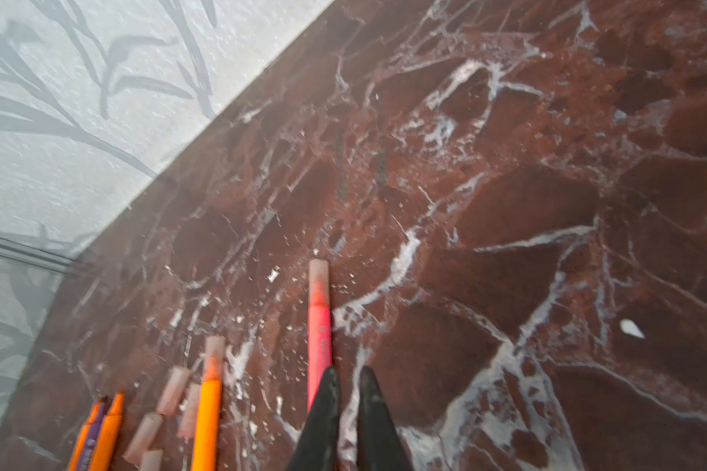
### If the camera image were flipped horizontally, on which side of the orange pen @ (204, 455) would the red-pink pen @ (318, 268) appear, right or left?
left

### Trading the positions of the red-pink pen @ (318, 268) and the orange pen @ (204, 455), which of them, the red-pink pen @ (318, 268) or the orange pen @ (204, 455), moves to the right?
the orange pen

### Trimming the picture strip by strip from its bottom, does the pen cap @ (178, 379) survive longer than the red-pink pen @ (318, 268)?
no

### After spinning the image half a turn, is the pen cap @ (178, 379) on the left-hand side?
no

